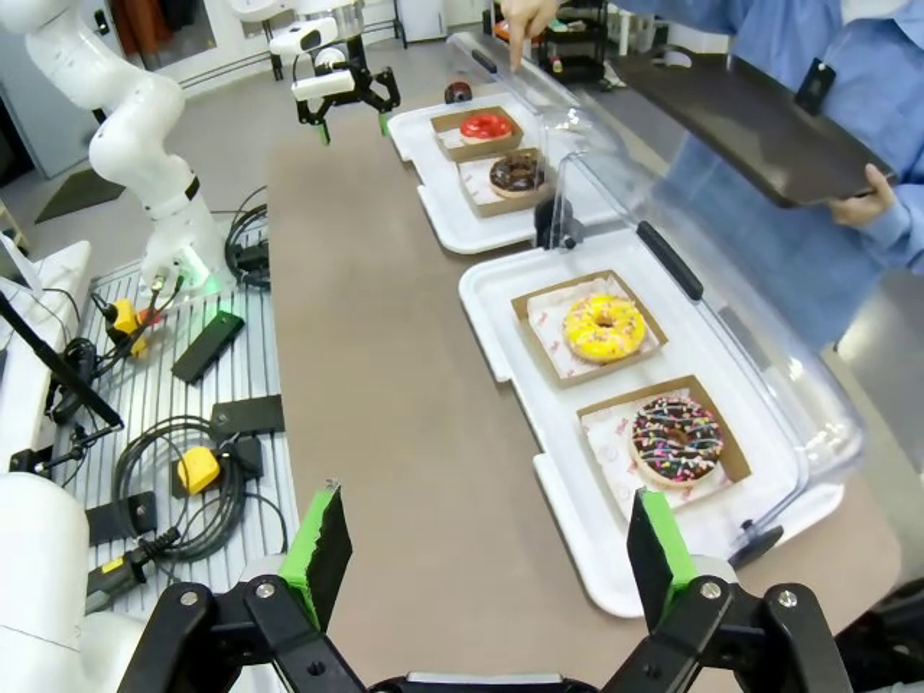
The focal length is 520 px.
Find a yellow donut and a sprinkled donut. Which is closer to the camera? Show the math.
Yellow donut: pixel (604, 328), depth ≈ 58.4 cm
Sprinkled donut: pixel (679, 441), depth ≈ 47.9 cm
Compare the depths: 47.9 < 58.4
Closer to the camera: sprinkled donut
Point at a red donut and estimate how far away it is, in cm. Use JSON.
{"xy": [485, 126], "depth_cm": 87.8}
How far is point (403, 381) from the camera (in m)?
0.595
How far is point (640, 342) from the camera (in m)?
0.570
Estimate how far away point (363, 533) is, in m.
0.488
